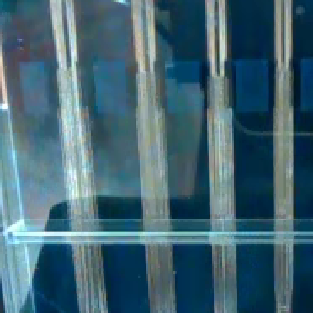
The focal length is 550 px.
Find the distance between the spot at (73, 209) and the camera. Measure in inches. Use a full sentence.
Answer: From the viewpoint of this photo, the spot at (73, 209) is 3.4 in away.
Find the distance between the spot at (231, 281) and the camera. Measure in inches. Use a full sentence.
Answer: From the viewpoint of this photo, the spot at (231, 281) is 3.3 in away.
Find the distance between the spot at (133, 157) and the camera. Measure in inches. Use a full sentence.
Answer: From the viewpoint of this photo, the spot at (133, 157) is 3.3 in away.
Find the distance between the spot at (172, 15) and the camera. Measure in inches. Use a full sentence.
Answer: From the viewpoint of this photo, the spot at (172, 15) is 3.1 in away.
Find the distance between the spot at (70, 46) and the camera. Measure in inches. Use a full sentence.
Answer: From the viewpoint of this photo, the spot at (70, 46) is 3.3 in away.
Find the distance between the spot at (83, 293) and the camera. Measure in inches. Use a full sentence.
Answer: From the viewpoint of this photo, the spot at (83, 293) is 3.5 in away.
